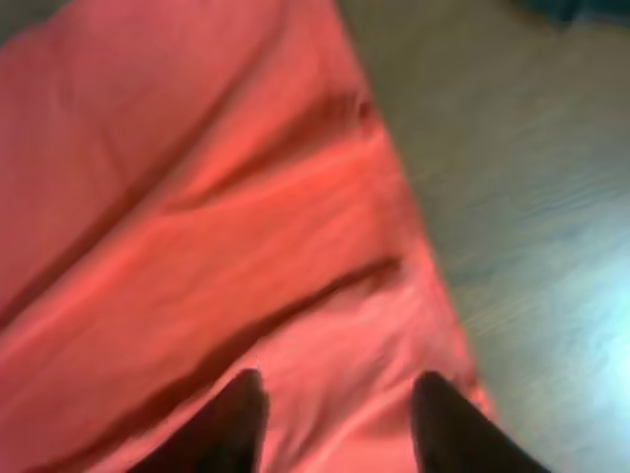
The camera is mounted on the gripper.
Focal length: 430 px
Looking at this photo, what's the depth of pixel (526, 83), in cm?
Approx. 20.8 cm.
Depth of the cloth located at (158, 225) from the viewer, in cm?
Approx. 25.2 cm.
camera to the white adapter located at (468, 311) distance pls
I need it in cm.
I don't see any white adapter in this image.
